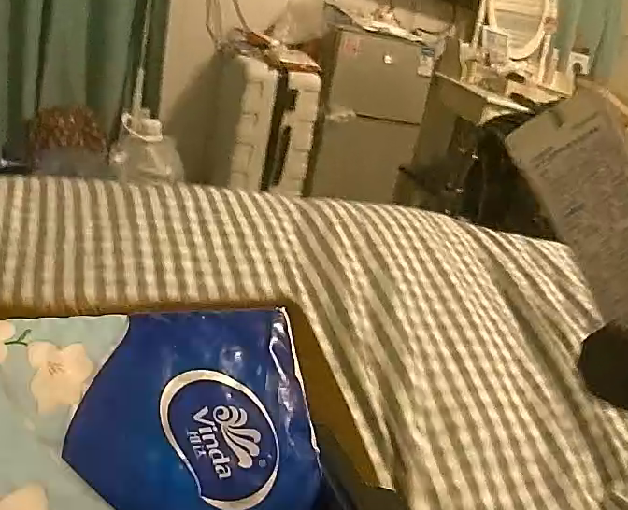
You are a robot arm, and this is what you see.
> How distant is the spot at pixel (x=595, y=217) from the tissue pack @ (x=109, y=447) (centimetres)? Tell me briefly.
Close to 12.6 cm.
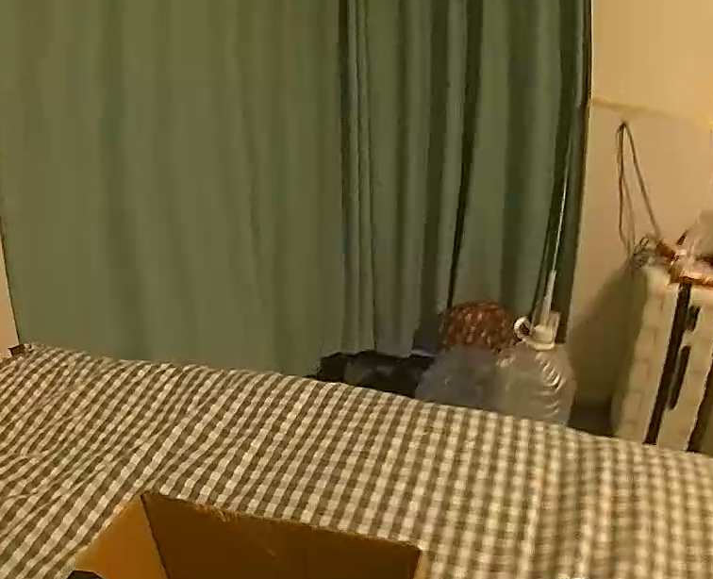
> How distant is the spot at pixel (x=557, y=307) from the spot at pixel (x=556, y=23) (centimetres)? Tell me briefly.
Close to 113.0 cm.
